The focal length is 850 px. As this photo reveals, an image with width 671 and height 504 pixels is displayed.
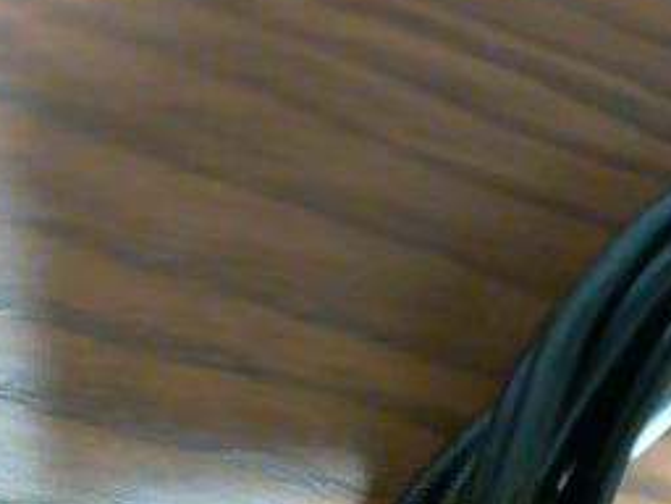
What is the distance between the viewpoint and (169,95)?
0.104 metres

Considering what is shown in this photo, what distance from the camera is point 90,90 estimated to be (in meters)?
0.103

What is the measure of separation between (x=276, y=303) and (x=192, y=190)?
0.017 meters

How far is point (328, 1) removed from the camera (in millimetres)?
105

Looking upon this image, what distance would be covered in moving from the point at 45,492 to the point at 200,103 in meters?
0.050

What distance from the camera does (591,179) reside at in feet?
0.368

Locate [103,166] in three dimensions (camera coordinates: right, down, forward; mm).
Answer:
(-26, -10, 104)

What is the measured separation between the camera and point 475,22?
108mm

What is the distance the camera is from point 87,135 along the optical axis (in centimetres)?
10.3

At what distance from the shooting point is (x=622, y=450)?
0.091 metres

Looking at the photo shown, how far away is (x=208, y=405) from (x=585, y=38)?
0.222ft

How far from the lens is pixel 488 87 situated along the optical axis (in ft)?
0.358

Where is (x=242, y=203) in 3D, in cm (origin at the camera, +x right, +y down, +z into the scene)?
(-1.1, -0.6, 10.6)

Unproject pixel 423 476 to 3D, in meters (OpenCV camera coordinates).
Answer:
(0.012, 0.029, 0.110)

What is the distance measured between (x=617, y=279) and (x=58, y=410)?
0.221ft

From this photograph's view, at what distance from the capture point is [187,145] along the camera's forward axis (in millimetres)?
105

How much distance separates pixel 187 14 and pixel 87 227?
2.7cm

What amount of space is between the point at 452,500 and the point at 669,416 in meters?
0.029
